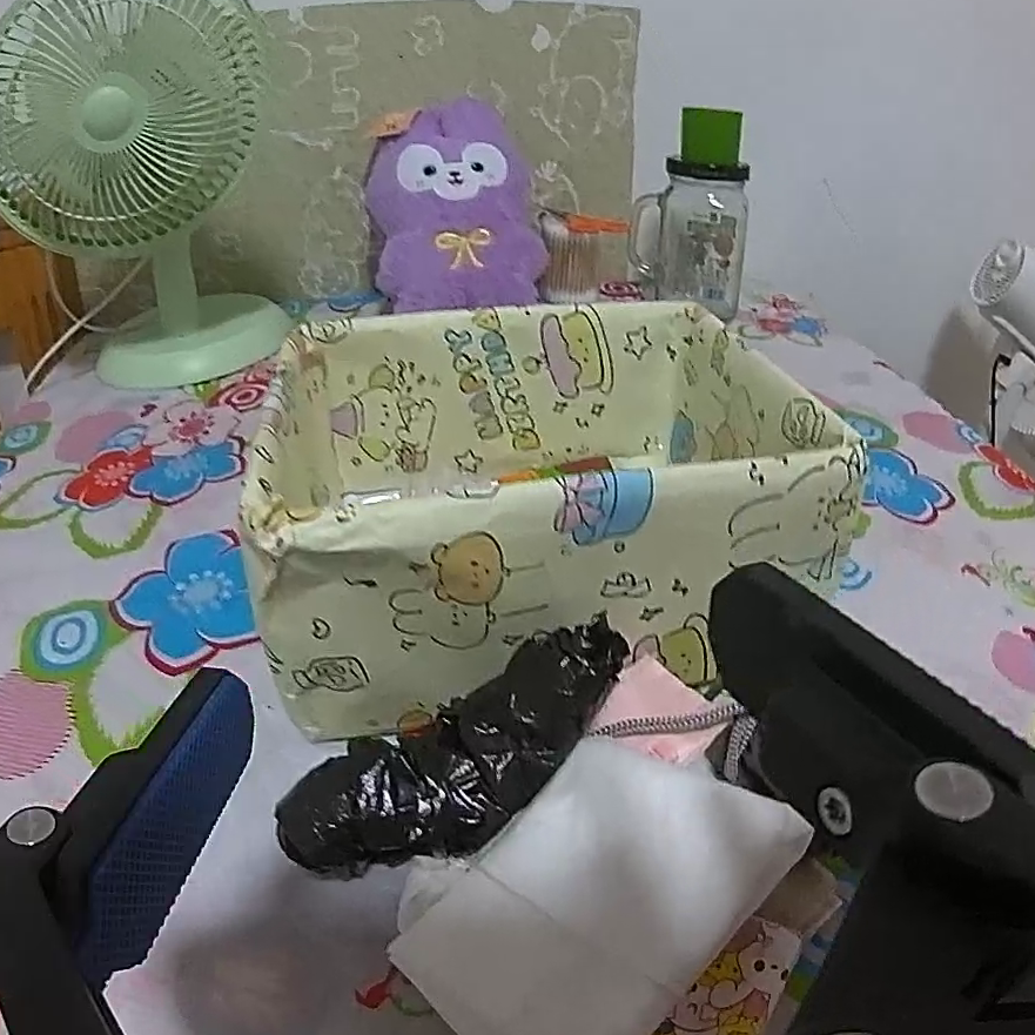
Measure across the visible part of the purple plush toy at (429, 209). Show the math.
Real span ≈ 13.3 cm
Endpoints: (372, 217), (531, 196)
Span in the image = √((531 - 372)² + (217 - 196)²) = 160 px
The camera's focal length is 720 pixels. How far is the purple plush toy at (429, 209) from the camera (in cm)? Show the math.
Depth = focal length × real span / span in the image = 720 × 13.3 / 160 = 59.9 cm
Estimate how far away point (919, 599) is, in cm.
29.7
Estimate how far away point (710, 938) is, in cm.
13.2
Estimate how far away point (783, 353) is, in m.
0.555
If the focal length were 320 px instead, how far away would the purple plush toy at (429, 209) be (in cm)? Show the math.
Depth = focal length × real span / span in the image = 320 × 13.3 / 160 = 26.6 cm
